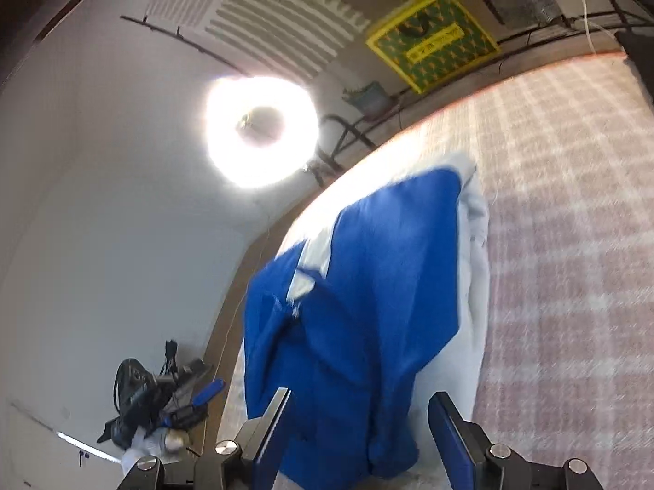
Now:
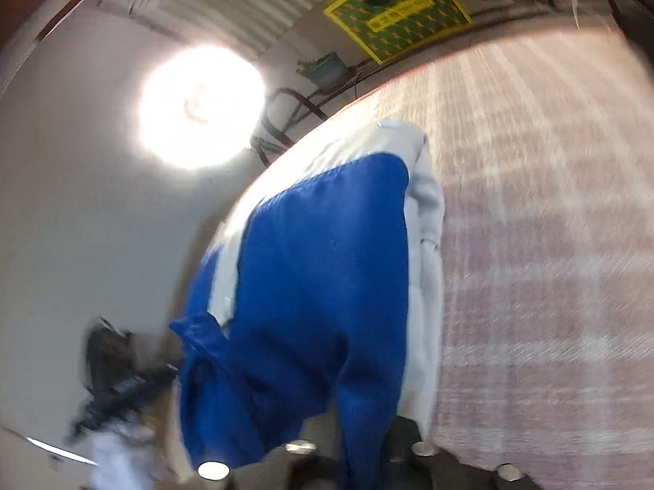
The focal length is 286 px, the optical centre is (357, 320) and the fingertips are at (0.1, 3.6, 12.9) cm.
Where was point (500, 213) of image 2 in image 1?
[528, 219]
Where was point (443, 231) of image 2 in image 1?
[488, 233]
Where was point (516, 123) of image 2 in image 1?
[538, 150]
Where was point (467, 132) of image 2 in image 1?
[502, 158]
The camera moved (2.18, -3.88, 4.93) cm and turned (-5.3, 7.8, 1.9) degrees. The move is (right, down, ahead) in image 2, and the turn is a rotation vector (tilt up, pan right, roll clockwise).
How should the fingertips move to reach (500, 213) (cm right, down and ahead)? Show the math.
In image 1: (528, 219)
Lens distortion: too large to triangulate
Depth ≈ 14.2 cm
Right of the camera ≈ 8.3 cm
Down from the camera ≈ -6.2 cm
From the fingertips = (right, down, depth) − fingertips = (8.3, -6.2, 14.2) − (0.1, 3.6, 12.9) = (8.2, -9.8, 1.3) cm
If I closed now, would that point be between the fingertips? no
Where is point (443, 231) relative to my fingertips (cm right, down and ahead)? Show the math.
In image 1: (488, 233)
Lens distortion: too large to triangulate
Depth ≈ 16.5 cm
Right of the camera ≈ 5.3 cm
Down from the camera ≈ -5.5 cm
From the fingertips = (right, down, depth) − fingertips = (5.3, -5.5, 16.5) − (0.1, 3.6, 12.9) = (5.2, -9.1, 3.6) cm
If I closed now, would that point be between the fingertips? no
